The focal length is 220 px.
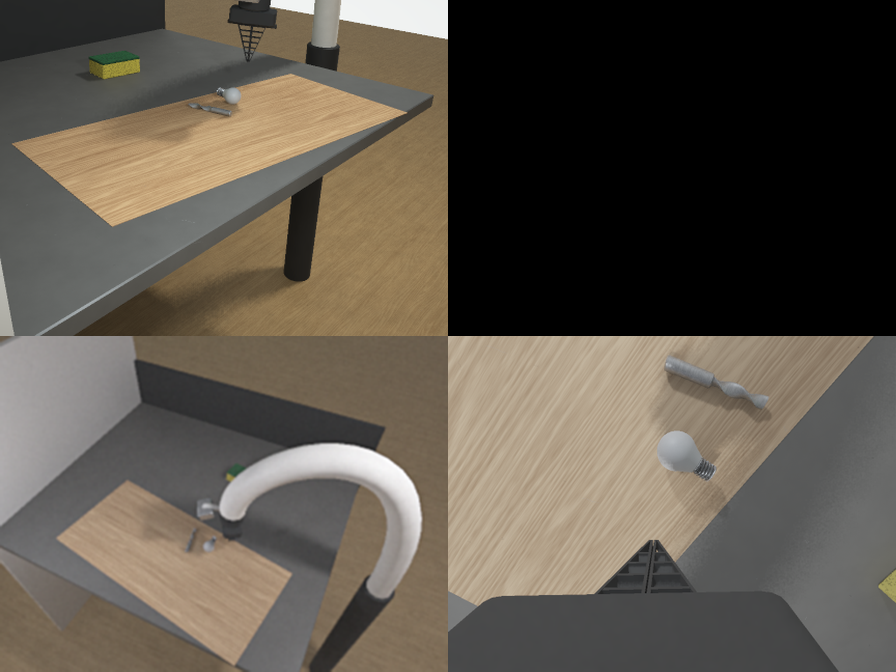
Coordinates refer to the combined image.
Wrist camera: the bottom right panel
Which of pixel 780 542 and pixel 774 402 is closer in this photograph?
pixel 774 402

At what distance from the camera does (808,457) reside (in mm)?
217

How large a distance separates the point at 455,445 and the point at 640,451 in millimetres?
161

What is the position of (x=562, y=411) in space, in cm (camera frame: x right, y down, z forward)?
(-9.6, -8.1, 19.0)

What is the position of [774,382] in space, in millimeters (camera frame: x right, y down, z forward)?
(93, -110, 196)

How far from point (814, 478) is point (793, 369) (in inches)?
4.14

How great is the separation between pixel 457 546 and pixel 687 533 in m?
0.227

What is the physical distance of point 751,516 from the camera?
0.228 metres

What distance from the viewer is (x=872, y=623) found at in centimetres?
27.8

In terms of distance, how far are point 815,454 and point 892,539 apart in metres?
0.145

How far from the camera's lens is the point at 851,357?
19.5cm

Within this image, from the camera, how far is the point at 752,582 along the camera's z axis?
25.0 cm

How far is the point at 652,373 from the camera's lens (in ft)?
0.614

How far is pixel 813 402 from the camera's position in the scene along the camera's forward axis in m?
0.203

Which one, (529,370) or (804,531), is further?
(804,531)

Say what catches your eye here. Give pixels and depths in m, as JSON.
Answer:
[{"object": "bulb", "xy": [683, 455], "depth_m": 0.174}]

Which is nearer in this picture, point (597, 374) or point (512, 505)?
point (597, 374)

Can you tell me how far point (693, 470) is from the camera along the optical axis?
0.187 metres
